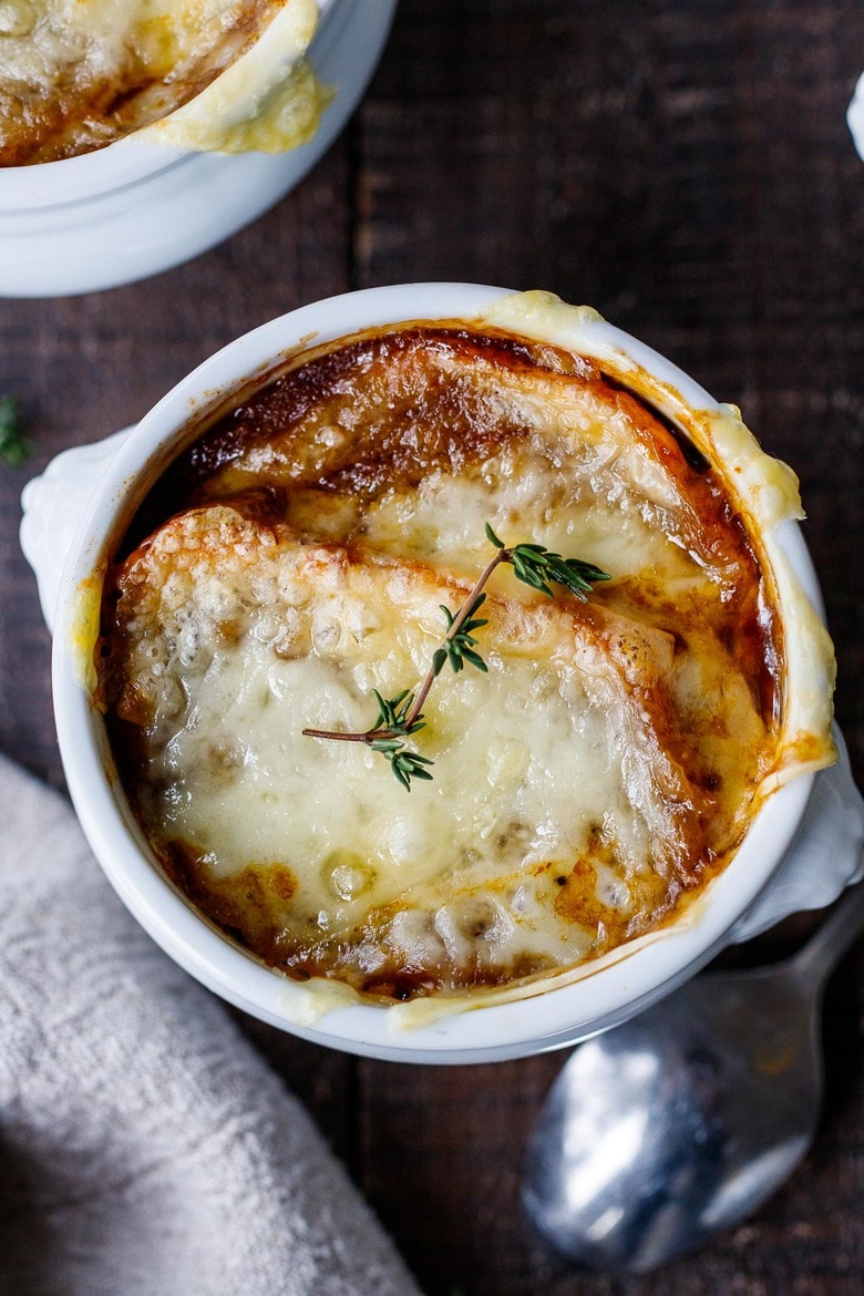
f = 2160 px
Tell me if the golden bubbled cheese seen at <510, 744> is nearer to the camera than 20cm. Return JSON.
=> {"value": false}
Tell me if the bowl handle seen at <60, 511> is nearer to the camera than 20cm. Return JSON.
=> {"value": false}
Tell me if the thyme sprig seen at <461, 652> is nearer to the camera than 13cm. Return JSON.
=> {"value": false}
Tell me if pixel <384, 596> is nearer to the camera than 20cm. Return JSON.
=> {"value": false}
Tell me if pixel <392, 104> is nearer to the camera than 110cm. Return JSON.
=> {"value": true}
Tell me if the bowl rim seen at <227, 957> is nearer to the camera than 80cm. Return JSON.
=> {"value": true}
